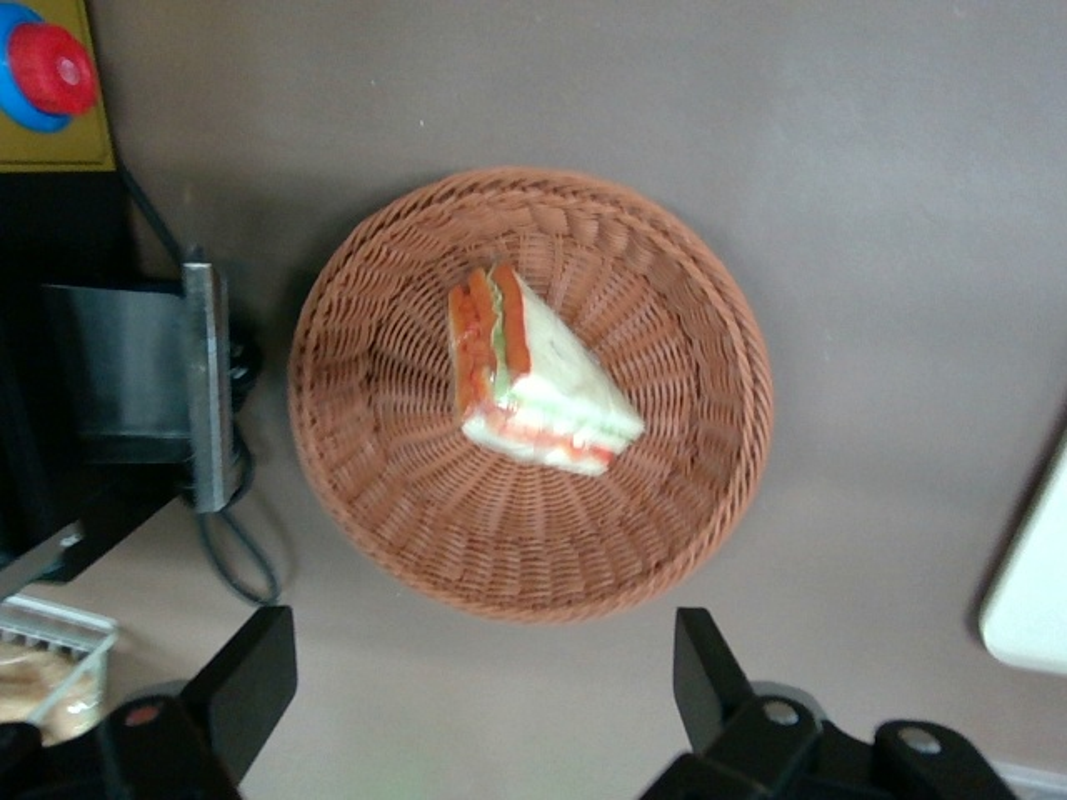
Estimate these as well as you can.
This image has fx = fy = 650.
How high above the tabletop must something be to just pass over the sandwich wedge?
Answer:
It reaches 13.3 cm.
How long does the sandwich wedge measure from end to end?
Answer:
14.0 cm end to end.
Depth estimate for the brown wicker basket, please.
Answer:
Its depth is about 45.4 cm.
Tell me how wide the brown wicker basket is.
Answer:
I'd put it at 28.6 cm.
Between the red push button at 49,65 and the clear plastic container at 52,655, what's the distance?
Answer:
Roughly 44.4 cm.
